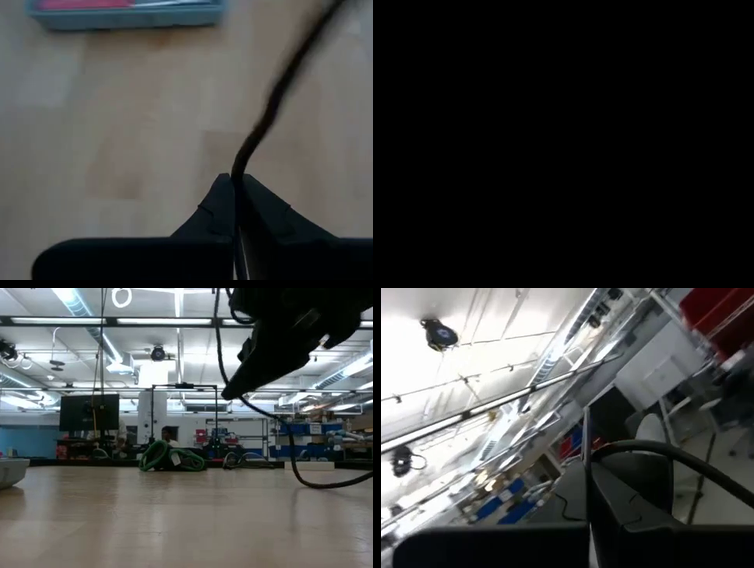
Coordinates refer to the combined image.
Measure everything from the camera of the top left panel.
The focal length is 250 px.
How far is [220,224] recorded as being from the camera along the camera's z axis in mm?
63

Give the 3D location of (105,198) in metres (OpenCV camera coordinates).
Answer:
(-0.062, 0.045, 0.202)

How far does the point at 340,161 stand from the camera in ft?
0.682

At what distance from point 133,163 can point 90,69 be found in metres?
0.111

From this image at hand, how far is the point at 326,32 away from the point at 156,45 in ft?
0.641

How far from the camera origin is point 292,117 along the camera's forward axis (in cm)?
22.8

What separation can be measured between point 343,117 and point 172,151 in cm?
16.5

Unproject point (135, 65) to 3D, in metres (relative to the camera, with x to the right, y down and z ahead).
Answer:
(-0.050, -0.075, 0.260)

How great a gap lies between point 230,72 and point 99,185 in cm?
16.0

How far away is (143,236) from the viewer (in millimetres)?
196

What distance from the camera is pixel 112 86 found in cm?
24.8

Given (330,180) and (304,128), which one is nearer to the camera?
(330,180)

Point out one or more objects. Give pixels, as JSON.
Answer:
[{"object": "thin black cord", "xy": [272, 102]}]

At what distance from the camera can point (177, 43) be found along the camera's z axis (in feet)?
0.888

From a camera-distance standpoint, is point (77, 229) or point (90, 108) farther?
point (90, 108)

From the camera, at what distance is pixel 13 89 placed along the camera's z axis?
0.819ft

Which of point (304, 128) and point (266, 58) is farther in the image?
point (266, 58)

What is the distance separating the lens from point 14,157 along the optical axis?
0.220 meters
